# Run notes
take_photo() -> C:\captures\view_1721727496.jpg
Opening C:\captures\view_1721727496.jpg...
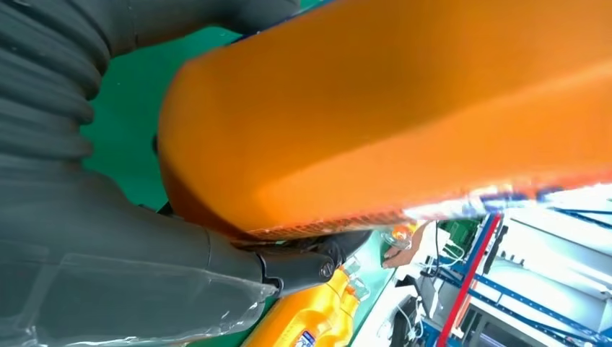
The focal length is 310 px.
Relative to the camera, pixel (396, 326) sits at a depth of 111.1 centimeters.
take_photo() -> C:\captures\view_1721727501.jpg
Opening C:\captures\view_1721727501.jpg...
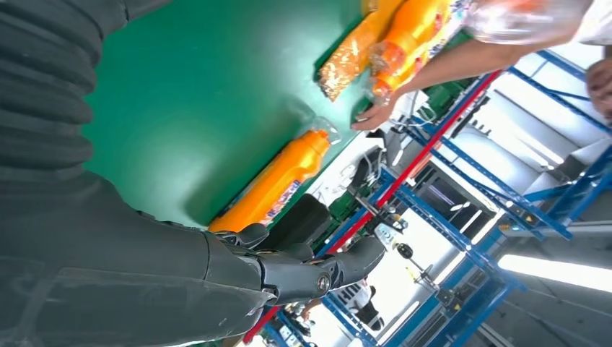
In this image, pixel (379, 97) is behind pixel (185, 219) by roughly 12.2 centimeters.
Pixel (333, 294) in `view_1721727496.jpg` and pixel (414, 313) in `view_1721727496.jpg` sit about 84.4 centimeters from each other.
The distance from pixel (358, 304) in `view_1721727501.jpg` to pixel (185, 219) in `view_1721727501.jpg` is 326.5 centimeters.
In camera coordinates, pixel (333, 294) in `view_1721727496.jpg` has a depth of 41.5 centimeters.
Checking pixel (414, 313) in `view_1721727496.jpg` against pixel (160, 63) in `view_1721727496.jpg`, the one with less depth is pixel (160, 63) in `view_1721727496.jpg`.
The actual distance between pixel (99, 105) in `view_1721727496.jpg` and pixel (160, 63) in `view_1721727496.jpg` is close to 5.1 centimeters.
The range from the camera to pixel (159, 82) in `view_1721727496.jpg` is 22.1 centimeters.
